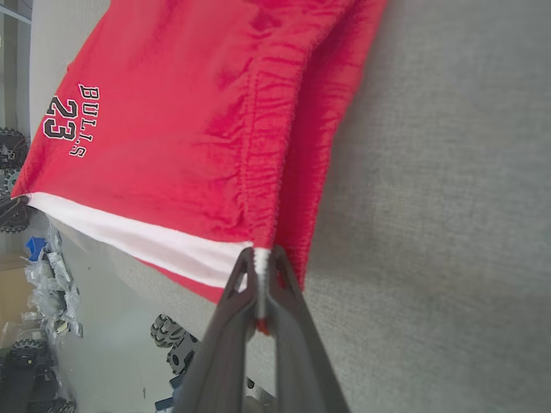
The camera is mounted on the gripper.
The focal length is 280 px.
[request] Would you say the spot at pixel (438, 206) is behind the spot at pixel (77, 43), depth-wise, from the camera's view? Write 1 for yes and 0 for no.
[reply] 0
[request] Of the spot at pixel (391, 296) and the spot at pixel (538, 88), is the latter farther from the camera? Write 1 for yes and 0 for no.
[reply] 0
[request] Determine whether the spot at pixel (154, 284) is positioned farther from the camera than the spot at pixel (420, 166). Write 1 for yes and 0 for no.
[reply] 1
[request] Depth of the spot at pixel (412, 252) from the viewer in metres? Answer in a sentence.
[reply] The camera is 0.107 m from the spot at pixel (412, 252).
